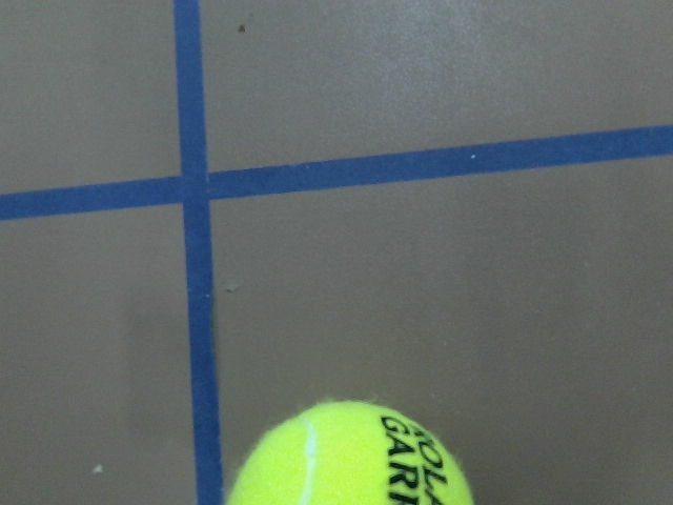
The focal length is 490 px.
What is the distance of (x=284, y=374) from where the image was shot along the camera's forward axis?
0.597 ft

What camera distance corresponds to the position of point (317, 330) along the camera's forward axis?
0.181 meters

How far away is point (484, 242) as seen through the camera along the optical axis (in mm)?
176

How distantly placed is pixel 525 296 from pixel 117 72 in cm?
18.0

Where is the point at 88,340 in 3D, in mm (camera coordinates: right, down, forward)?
(-98, 35, 191)

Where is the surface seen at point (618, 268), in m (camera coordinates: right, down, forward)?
(0.099, 0.006, 0.171)

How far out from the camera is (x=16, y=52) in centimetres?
20.0

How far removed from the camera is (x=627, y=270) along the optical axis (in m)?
0.170

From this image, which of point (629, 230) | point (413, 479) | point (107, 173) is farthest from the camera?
point (107, 173)

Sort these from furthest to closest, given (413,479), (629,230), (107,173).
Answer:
(107,173) → (629,230) → (413,479)

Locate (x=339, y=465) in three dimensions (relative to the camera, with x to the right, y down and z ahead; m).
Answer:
(0.001, 0.057, 0.129)

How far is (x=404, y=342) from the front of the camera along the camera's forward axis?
178 mm

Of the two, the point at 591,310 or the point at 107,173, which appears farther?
the point at 107,173

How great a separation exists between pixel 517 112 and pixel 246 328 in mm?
129

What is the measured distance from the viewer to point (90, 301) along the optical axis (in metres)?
0.191

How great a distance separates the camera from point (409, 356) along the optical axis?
0.177 metres

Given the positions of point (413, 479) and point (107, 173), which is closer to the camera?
point (413, 479)

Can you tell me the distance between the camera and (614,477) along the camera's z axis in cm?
16.8

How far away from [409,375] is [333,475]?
0.058 m

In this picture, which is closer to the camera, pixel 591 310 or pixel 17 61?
pixel 591 310

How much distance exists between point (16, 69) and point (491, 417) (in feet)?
0.763

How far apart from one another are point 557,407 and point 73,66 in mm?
228

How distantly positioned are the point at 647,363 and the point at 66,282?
21.9 centimetres
